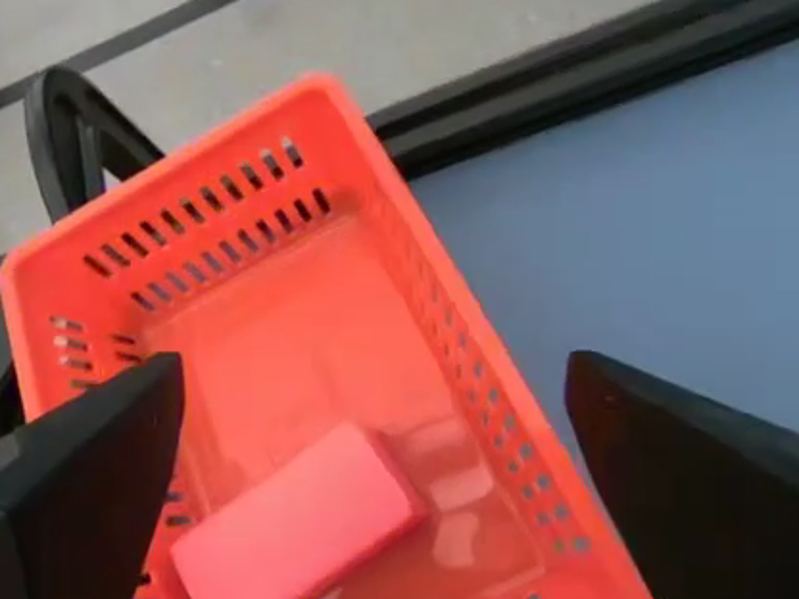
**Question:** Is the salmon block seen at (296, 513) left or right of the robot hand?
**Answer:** Left

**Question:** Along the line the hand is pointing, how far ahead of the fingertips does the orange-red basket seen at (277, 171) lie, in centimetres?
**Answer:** 9.5 cm

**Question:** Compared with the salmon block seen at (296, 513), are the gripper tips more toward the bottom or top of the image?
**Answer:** Top

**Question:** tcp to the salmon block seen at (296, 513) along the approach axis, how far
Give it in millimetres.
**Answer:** 28 mm

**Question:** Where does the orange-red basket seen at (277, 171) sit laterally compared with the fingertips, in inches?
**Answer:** 0.9 in left

